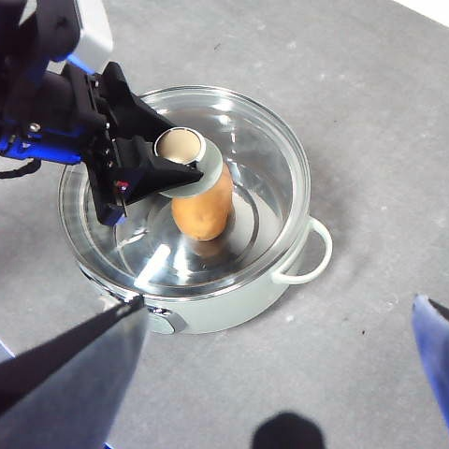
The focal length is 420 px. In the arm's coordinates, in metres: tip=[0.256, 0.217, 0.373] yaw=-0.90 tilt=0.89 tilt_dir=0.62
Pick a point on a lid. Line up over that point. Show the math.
Lid: at (144, 256)
Spot straight below the gripper: (254, 416)
Offset right in the picture ≈ -0.132 m
Offset up in the picture ≈ 0.160 m
Picture right, in the arm's axes = (cos(yaw), sin(yaw)) = (cos(-0.90), sin(-0.90)) = (0.622, -0.783)
Picture up, in the arm's axes = (-sin(yaw), cos(yaw)) = (0.783, 0.622)
Move = offset right × picture right + offset up × picture up = -0.132 × (0.622, -0.783) + 0.160 × (0.783, 0.622) = (0.043, 0.203) m
Target = tip + move = (0.256, 0.217) + (0.043, 0.203) = (0.299, 0.420) m
Length of the move = √(0.043² + 0.203²) = 0.208 m
Lined up to begin with (within 0.02 m)? 0.208 ≥ 0.02, so no
